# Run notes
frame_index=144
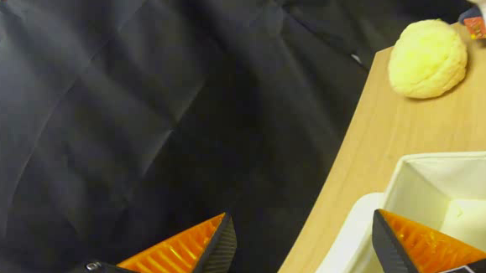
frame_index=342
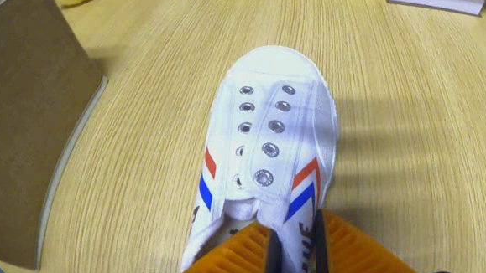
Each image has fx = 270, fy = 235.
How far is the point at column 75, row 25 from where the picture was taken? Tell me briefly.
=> The point at column 75, row 25 sits 394mm from the camera.
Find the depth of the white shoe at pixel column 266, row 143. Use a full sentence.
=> The depth of the white shoe at pixel column 266, row 143 is 150mm.
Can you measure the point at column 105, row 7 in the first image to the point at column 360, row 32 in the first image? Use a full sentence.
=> The straight-line distance between the point at column 105, row 7 in the first image and the point at column 360, row 32 in the first image is 901mm.
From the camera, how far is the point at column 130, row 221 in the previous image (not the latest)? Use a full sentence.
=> The point at column 130, row 221 in the previous image (not the latest) appears at a camera distance of 846mm.
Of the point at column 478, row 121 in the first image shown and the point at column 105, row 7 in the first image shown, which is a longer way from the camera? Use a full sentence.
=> Between the point at column 478, row 121 in the first image shown and the point at column 105, row 7 in the first image shown, the greater distance from the camera belongs to the point at column 105, row 7 in the first image shown.
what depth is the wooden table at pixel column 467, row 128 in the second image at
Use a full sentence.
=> Looking through the camera, the wooden table at pixel column 467, row 128 in the second image is about 182mm away.
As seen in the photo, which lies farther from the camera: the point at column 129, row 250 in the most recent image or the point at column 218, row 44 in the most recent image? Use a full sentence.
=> Of the point at column 129, row 250 in the most recent image and the point at column 218, row 44 in the most recent image, the camera is farther from the point at column 218, row 44 in the most recent image.
